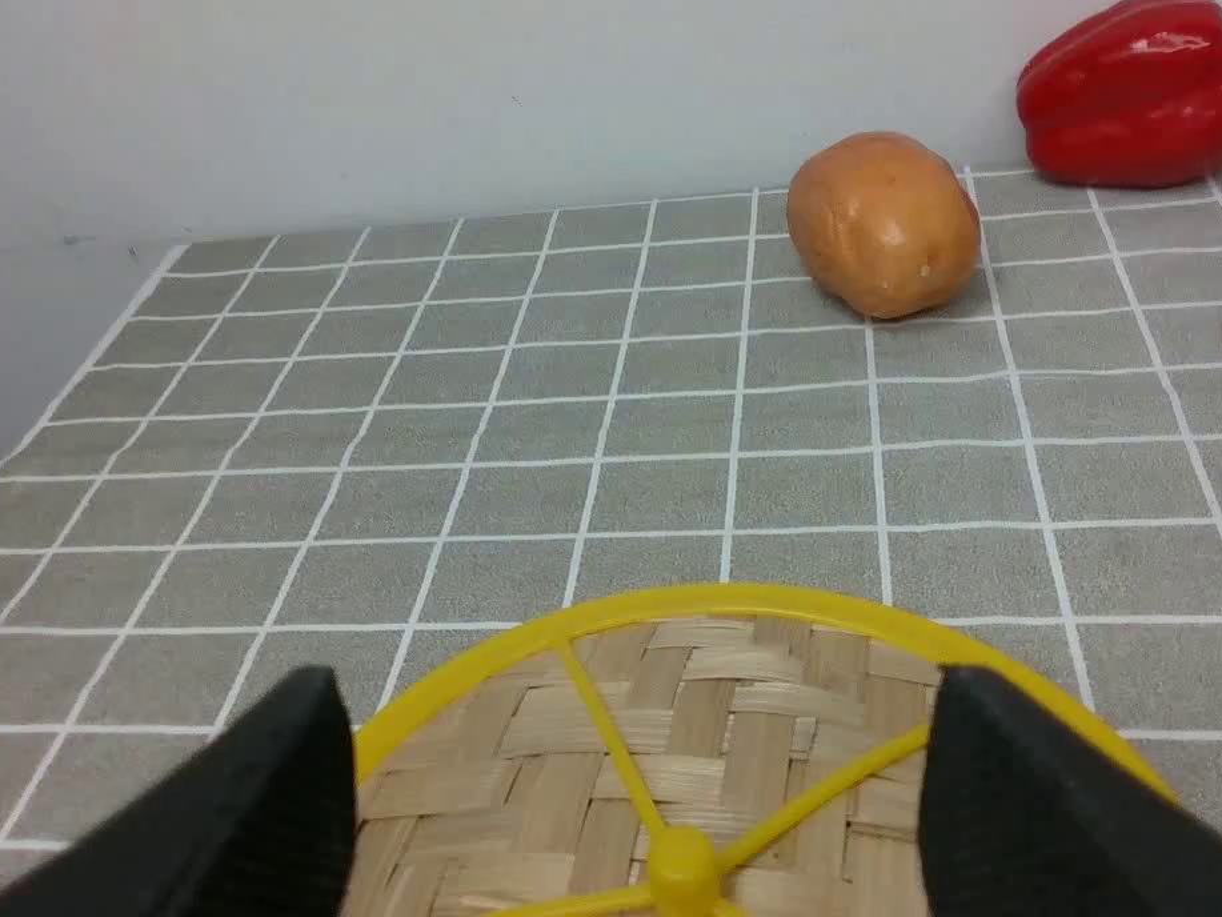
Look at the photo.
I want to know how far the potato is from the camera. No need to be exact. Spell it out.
Forty-four centimetres.
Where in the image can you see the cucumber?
Not in view.
